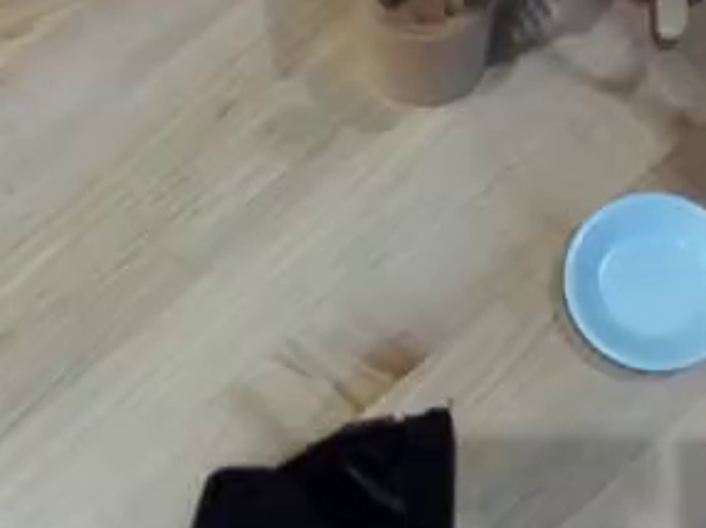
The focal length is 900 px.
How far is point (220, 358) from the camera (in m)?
0.39
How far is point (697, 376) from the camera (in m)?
0.39
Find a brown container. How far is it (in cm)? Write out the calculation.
Pixel: (428, 48)
Edges: (356, 16), (490, 16)
Apparent size = 490 - 356 = 134 px
Real size ~ 5.3 cm
Depth = focal length * real size / apparent size = 900 * 5.3 / 134 = 35.6 cm
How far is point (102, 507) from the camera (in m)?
0.38
